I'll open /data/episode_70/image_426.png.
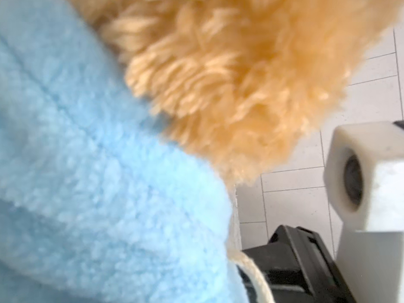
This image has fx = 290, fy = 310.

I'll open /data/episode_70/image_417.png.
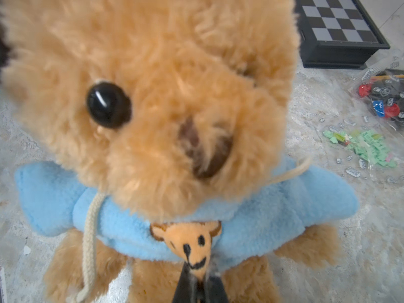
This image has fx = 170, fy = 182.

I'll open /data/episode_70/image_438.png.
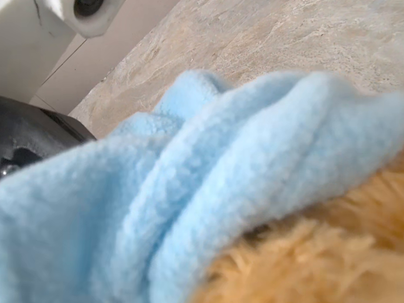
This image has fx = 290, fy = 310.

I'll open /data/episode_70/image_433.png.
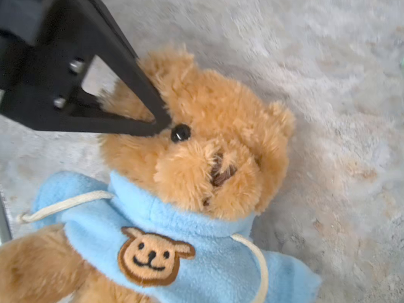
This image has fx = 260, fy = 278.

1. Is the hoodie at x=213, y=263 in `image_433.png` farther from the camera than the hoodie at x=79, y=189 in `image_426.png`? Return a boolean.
True
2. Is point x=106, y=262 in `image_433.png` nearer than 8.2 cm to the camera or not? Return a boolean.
False
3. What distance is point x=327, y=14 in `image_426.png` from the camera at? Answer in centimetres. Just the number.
5.6
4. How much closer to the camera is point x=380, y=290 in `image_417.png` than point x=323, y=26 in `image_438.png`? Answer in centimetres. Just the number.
12.8
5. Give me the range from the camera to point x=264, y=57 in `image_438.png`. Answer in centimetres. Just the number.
33.8
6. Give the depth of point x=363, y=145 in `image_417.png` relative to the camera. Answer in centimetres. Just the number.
25.8
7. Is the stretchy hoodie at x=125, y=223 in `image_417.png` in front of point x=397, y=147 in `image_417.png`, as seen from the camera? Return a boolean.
True
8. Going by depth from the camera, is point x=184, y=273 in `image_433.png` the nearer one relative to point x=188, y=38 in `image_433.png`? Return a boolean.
True
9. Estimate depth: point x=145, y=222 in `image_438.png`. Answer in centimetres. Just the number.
6.8
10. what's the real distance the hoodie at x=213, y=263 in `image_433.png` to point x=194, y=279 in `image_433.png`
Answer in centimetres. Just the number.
1.3
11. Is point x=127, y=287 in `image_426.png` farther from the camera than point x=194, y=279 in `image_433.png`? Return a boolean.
False
